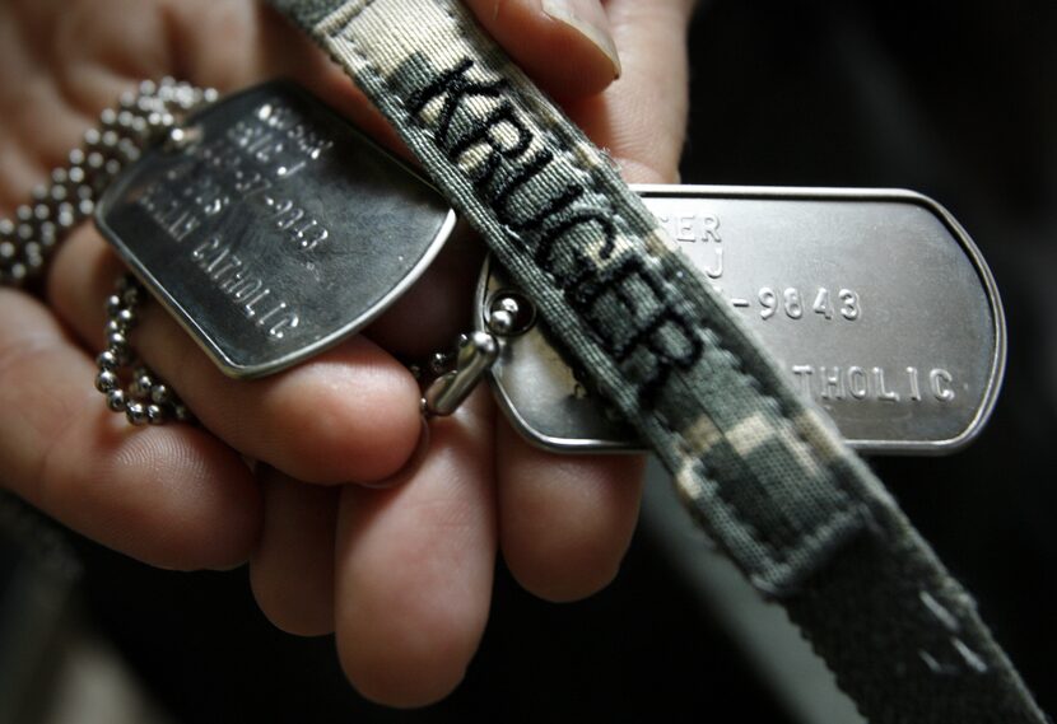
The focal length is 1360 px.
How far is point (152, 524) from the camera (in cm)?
13.3
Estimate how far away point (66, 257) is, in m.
0.161
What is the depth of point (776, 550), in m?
0.122
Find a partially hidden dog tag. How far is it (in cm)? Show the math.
Position in the image: (810, 312)
Opposite edges: (482, 327), (997, 304)
Span in the image = √((997 - 482)² + (327 - 304)²) = 516 px
Actual span ≈ 5.0 cm
Depth = focal length × actual span / span in the image = 1360 × 5.0 / 516 = 13.2 cm
